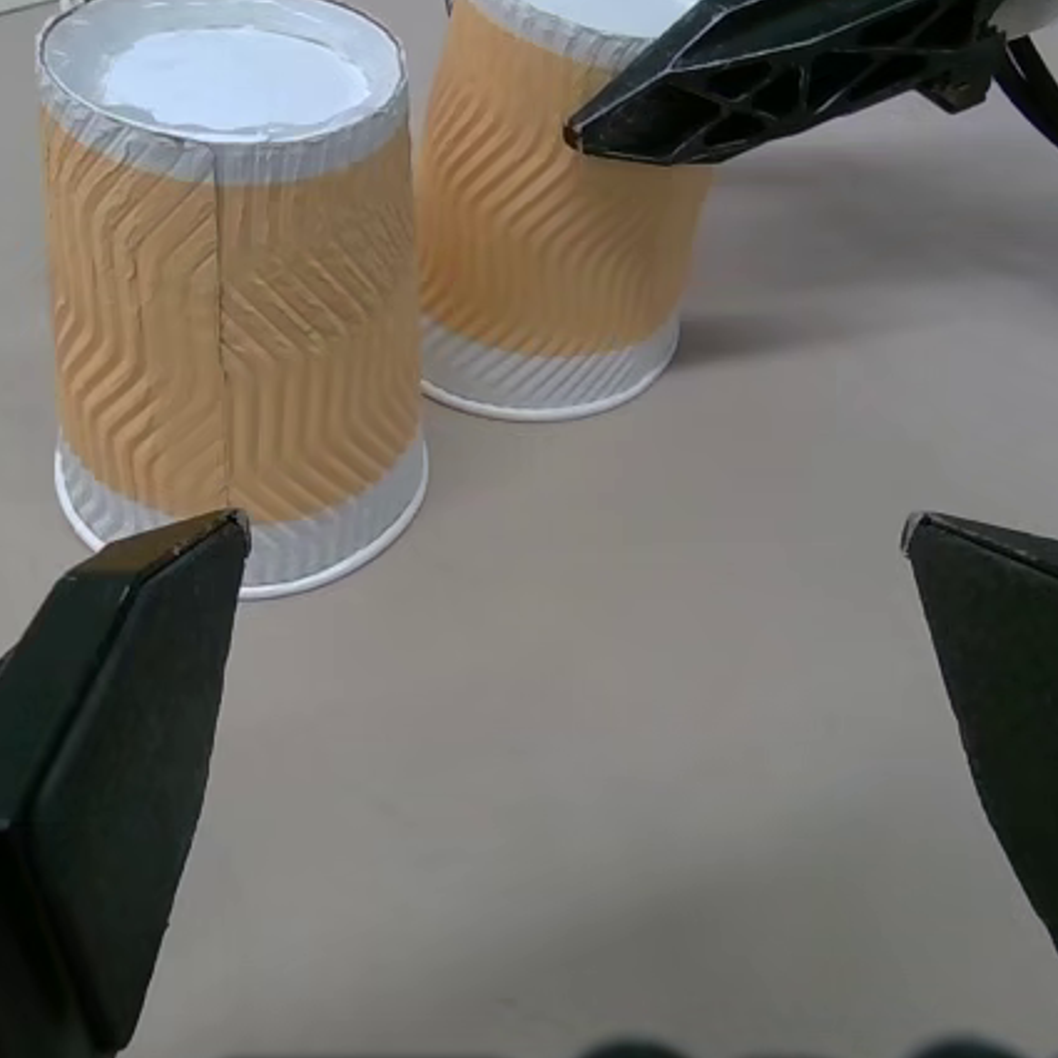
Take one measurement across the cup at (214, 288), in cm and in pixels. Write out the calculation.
Actual size ≈ 6.0 cm
Endpoints: (52, 295), (415, 280)
Size in pixels = √((415 - 52)² + (295 - 280)²) = 363 px
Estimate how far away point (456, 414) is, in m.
0.232
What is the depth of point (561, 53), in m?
0.174
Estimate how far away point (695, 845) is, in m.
0.165
